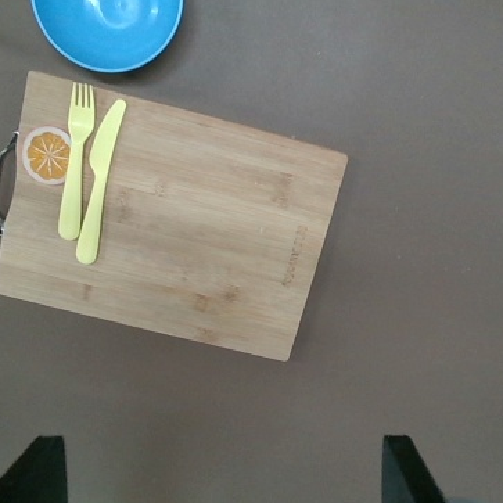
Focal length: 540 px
[request] Where do I need to move, side to side and up and down, to be pointing at the cutting board at <219, 204>? In inches, please. Reply in plain English.
[reply] Shift it 1.3 inches left and 2.7 inches up.
[request] I need the approach-axis distance from the fingertips to the cutting board at <219, 204>. In inches, please. Reply in plain English.
[reply] 15.9 inches along the approach axis.
